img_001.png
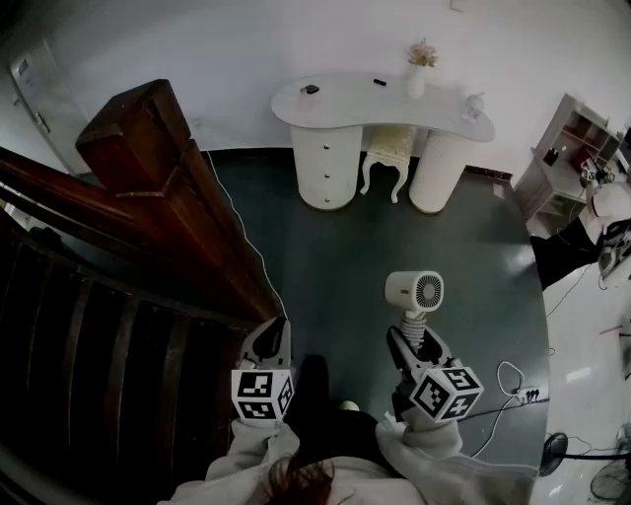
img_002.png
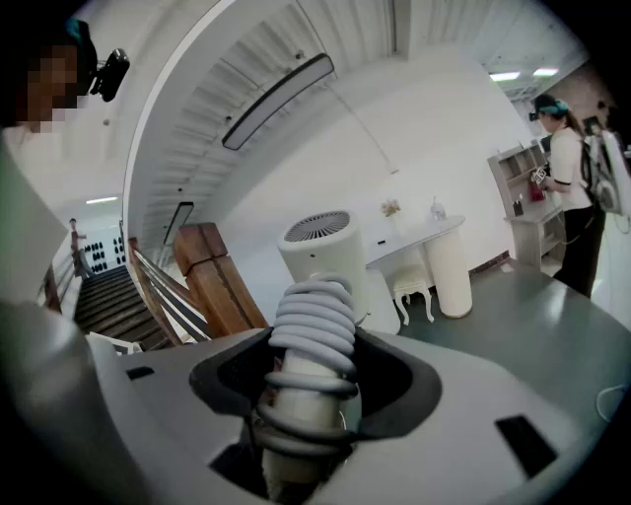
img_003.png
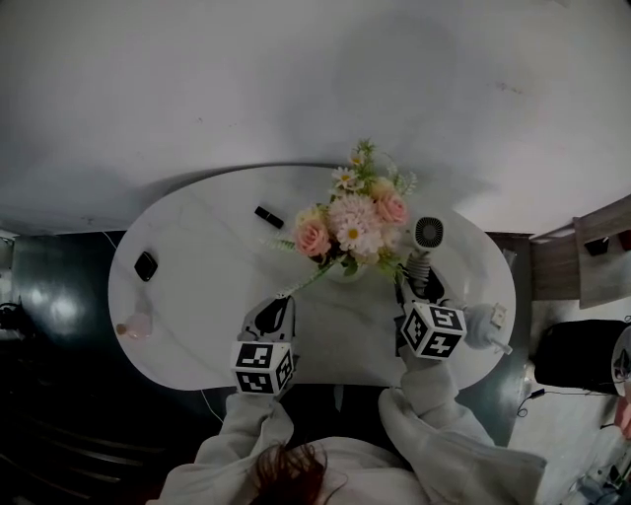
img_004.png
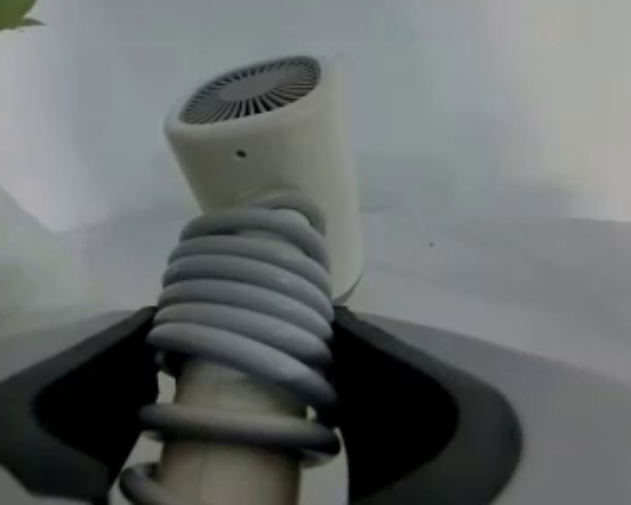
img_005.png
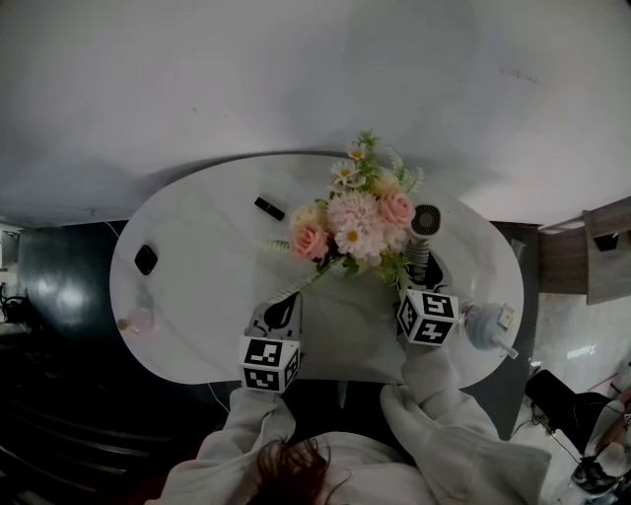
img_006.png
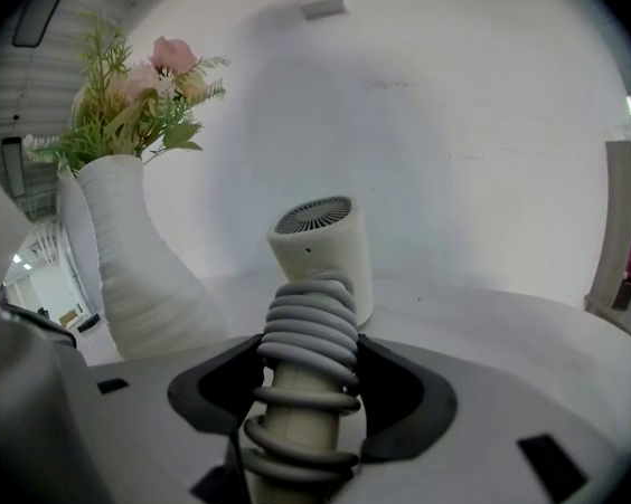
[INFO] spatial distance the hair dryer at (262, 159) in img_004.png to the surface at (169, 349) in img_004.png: 0.059 metres
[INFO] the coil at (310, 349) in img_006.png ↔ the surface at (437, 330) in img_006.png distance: 0.135 metres
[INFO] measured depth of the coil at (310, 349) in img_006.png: 0.069 metres
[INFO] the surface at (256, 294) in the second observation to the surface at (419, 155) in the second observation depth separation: 1.170 metres
